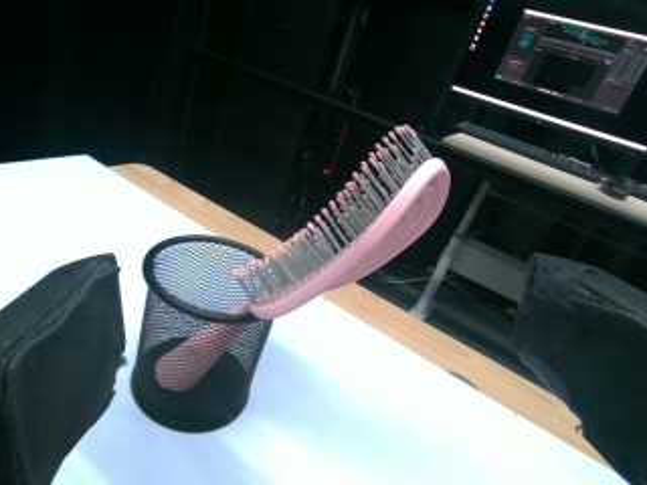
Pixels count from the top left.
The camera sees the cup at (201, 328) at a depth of 24 centimetres.
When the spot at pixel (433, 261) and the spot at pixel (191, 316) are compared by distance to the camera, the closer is the spot at pixel (191, 316).
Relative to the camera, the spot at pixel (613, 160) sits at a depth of 145 centimetres.
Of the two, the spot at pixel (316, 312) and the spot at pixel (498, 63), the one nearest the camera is the spot at pixel (316, 312).
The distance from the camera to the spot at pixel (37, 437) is 6 centimetres.
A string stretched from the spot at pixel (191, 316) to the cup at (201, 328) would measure 1 centimetre.
